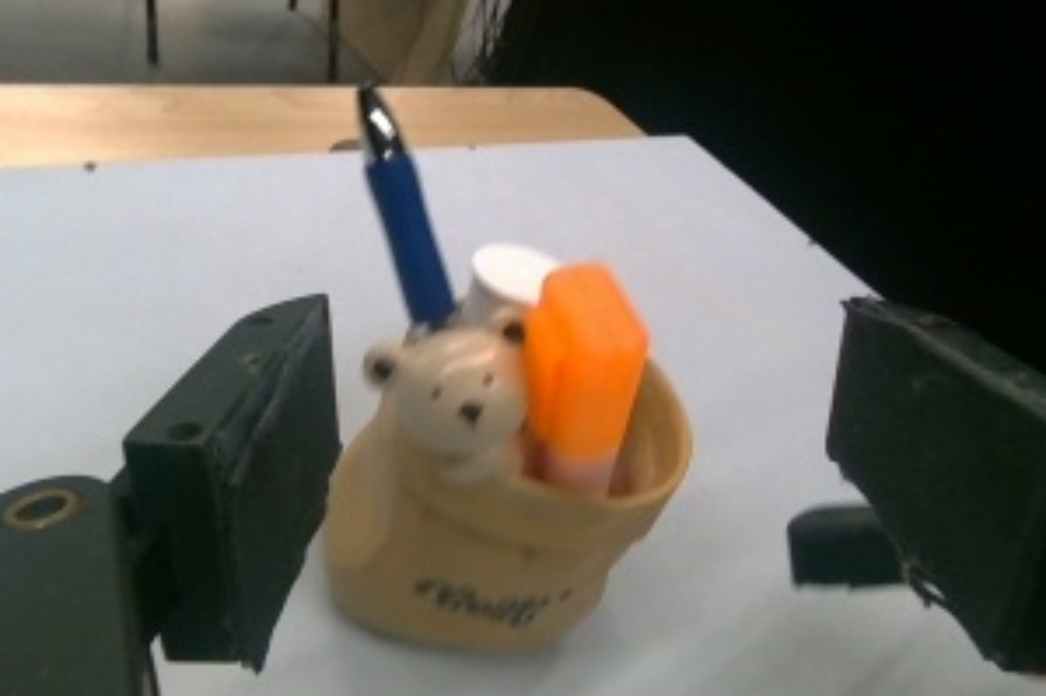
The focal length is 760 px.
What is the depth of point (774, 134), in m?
1.156
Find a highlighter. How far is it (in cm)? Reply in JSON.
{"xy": [585, 344], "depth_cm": 14.4}
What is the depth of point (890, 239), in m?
1.051
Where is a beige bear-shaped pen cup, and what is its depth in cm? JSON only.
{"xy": [474, 554], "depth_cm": 17.8}
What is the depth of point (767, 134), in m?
1.163
